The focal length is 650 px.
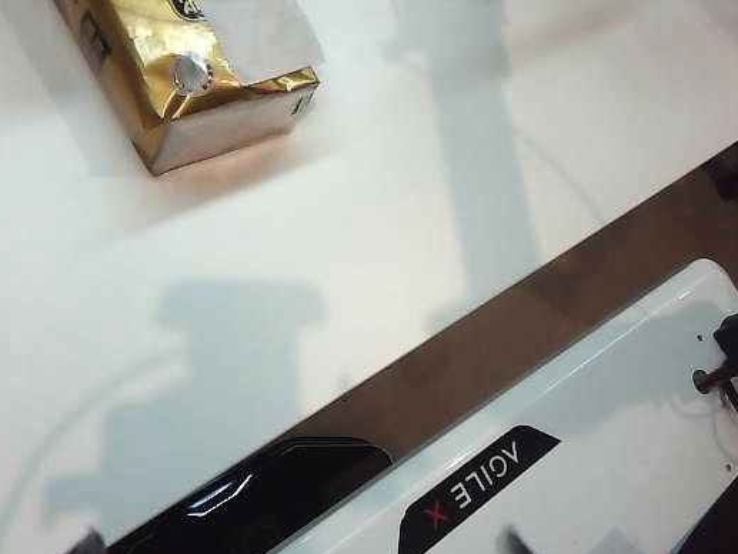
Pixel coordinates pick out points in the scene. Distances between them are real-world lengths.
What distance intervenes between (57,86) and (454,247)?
0.872 feet

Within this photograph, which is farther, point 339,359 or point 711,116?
point 711,116

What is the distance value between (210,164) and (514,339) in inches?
9.69

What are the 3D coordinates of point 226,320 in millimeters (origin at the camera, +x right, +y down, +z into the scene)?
(-82, 25, 371)

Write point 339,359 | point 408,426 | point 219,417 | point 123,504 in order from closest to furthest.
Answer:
point 123,504 → point 219,417 → point 339,359 → point 408,426

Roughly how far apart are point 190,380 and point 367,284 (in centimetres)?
12.8

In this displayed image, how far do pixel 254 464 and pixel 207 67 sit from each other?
0.725 ft

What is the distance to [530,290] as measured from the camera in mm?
489

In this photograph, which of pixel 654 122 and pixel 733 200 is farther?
pixel 733 200

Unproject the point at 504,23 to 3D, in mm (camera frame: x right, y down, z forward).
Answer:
(112, -210, 547)

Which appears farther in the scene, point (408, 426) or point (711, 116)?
point (711, 116)

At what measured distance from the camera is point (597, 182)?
540 millimetres

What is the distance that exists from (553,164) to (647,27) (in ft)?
0.72

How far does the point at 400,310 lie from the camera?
42.3 centimetres

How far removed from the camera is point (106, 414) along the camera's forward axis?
33.0 centimetres

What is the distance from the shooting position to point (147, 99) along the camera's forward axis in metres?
0.34

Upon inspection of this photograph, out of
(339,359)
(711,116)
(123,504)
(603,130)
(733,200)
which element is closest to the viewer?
(123,504)

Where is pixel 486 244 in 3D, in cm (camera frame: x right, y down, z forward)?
(8.5, -2.3, 47.0)

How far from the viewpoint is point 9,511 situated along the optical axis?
30.0cm

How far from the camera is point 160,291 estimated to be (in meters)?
0.36

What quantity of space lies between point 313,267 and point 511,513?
0.20 m

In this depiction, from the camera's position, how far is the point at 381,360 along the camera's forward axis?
40.7 centimetres

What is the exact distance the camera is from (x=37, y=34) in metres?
0.37
